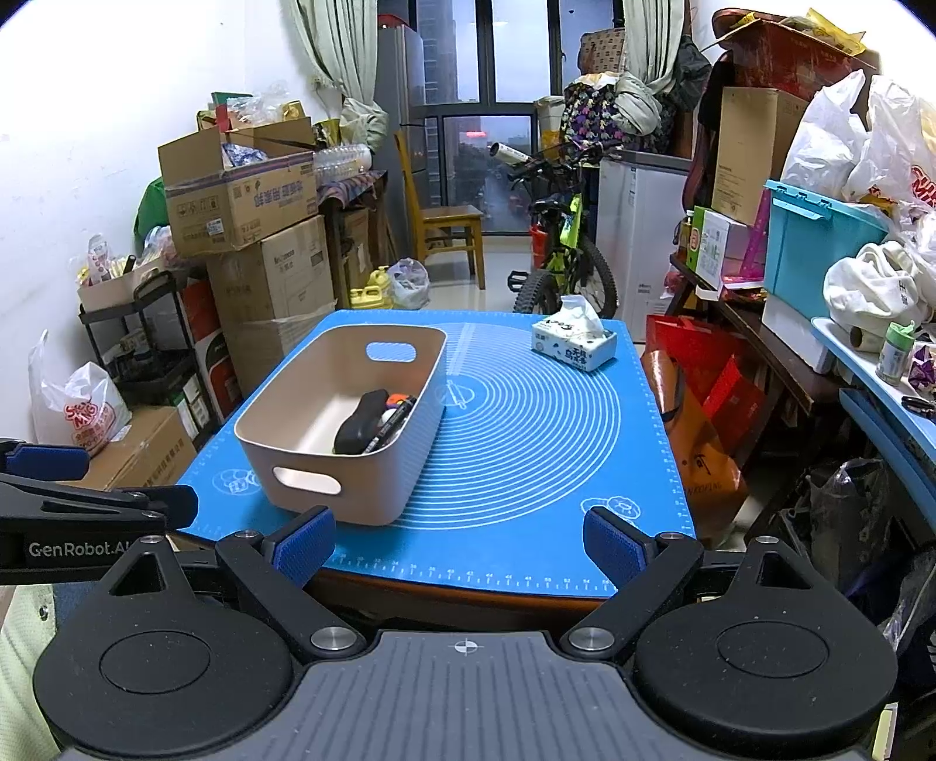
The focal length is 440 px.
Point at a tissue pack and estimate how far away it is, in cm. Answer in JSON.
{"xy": [573, 336], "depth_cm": 74.4}
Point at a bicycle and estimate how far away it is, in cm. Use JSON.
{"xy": [570, 263], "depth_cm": 131.3}
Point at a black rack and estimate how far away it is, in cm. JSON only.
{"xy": [176, 366], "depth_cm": 117.6}
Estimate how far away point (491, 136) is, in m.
2.96
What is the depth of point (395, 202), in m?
2.31
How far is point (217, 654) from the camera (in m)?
0.05
